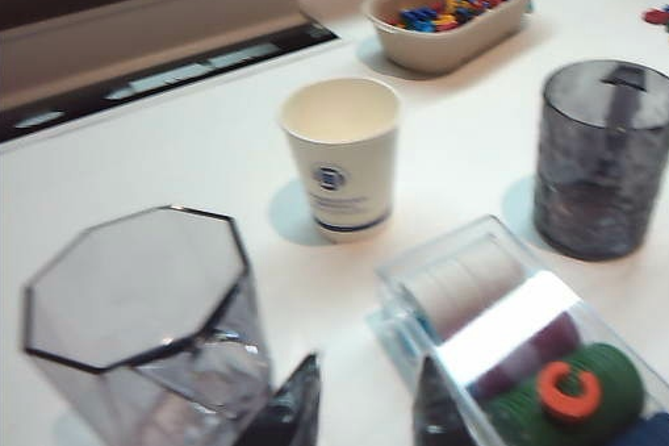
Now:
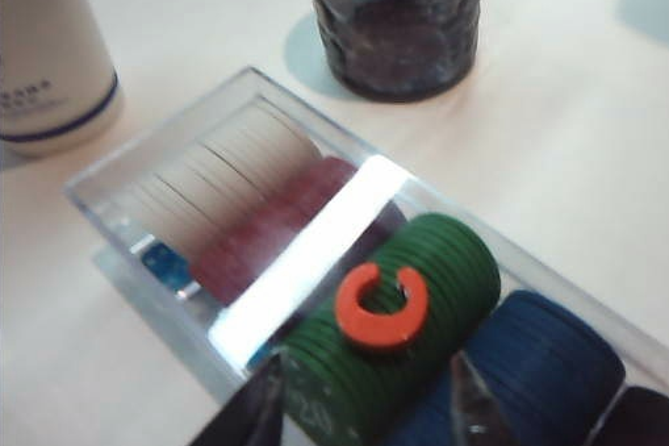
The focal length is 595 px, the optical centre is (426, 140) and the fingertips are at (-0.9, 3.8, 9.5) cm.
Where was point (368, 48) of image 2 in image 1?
[568, 215]
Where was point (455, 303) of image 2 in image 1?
[614, 405]
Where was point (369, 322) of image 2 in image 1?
[560, 399]
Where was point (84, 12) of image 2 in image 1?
[396, 159]
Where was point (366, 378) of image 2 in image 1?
[551, 436]
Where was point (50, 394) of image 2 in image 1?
[333, 398]
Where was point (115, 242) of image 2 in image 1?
[384, 310]
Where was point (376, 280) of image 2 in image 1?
[566, 373]
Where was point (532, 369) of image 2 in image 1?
out of view
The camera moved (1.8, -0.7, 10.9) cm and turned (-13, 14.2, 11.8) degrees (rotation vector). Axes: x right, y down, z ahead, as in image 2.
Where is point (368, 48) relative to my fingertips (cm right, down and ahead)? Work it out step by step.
In image 1: (568, 215)
Lens distortion: small
Corrected for the turn = (568, 215) rotated by (13, -14.2, -11.8) degrees = (417, 65)
Disparity in x = 417 − 368 = 49 px
Pixels from centre = 417 − 426 = -9 px
Depth = (focal length × move right − pixels from centre × move ahead) / disparity = (595 × 1.8 − (-9) × 10.9) / 49 = (1071 − (-98.1)) / 49 = 1169.1 / 49 = 23.9 cm
Right of the camera = (x − centre x) × depth / focal length = (368 − 426) × 23.9 / 595 = -2.3 cm
Down from the camera = (y − centre y) × depth / focal length = (48 − 140) × 23.9 / 595 = -3.7 cm
Offset = (right, down, depth) − fingertips = (-2.3, -3.7, 23.9) − (-0.9, 3.8, 9.5) = (-1.4, -7.5, 14.4) cm
If I closed now, would that point be between the fingertips? no
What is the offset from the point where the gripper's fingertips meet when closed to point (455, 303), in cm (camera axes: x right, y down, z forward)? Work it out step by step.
In image 1: (614, 405)
Lens distortion: small
Corrected for the turn = (614, 405) rotated by (13, -14.2, -11.8) degrees = (485, 223)
Disparity in y = 223 − 303 = -80 px
Pixels from centre = 223 − 140 = 83 px
Depth = (focal length × move down − pixels from centre × move ahead) / disparity = (595 × (-0.7) − 83 × 10.9) / (-80) = (-416.5 − 904.7) / (-80) = -1321.2 / (-80) = 16.5 cm
Right of the camera = (x − centre x) × depth / focal length = (455 − 426) × 16.5 / 595 = 0.8 cm
Down from the camera = (y − centre y) × depth / focal length = (303 − 140) × 16.5 / 595 = 4.5 cm
Offset = (right, down, depth) − fingertips = (0.8, 4.5, 16.5) − (-0.9, 3.8, 9.5) = (1.7, 0.7, 7.0) cm
If I closed now, would that point be between the fingertips? no
